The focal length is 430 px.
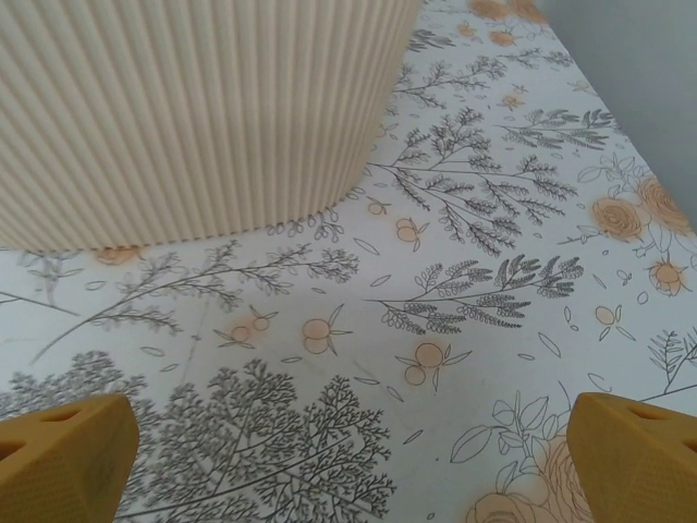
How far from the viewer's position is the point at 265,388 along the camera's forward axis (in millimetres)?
163

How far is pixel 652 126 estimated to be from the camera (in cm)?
37.8

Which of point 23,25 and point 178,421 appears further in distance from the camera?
point 178,421

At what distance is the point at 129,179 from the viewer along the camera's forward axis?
14.0cm

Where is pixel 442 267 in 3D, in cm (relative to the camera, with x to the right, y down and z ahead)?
(4.4, 0.3, 20.1)

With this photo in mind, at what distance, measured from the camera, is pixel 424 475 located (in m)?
0.155

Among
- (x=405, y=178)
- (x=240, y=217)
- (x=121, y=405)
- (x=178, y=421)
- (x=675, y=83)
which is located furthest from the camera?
(x=675, y=83)

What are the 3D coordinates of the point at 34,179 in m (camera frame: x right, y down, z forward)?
(-0.098, -0.025, 0.132)

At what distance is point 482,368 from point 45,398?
16.6 cm

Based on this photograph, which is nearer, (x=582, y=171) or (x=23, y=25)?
(x=23, y=25)

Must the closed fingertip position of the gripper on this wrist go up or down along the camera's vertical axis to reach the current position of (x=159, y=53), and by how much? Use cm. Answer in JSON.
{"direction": "up", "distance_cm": 8.6}

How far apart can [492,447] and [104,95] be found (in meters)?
0.173

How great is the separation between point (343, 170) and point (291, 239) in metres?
0.040

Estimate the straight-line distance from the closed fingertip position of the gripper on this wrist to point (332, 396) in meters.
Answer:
0.074

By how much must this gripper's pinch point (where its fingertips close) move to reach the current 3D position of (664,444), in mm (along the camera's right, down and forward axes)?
(51, -4, -24)

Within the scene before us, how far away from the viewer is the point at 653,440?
0.070m

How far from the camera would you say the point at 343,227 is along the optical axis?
20.6 cm

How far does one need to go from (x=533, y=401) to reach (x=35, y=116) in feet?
0.639

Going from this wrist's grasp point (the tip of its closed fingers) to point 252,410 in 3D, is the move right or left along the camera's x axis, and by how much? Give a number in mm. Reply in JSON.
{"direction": "left", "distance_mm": 37}

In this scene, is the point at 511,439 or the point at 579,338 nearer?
the point at 511,439

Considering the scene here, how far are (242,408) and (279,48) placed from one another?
0.122m

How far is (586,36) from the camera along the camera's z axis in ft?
1.362

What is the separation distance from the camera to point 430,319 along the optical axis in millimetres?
187

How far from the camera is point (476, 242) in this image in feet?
0.695

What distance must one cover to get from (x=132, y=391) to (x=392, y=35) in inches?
5.99

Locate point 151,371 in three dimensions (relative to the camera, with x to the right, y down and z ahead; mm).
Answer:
(-74, 41, 160)

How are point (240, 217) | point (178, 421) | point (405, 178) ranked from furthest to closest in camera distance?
1. point (405, 178)
2. point (240, 217)
3. point (178, 421)
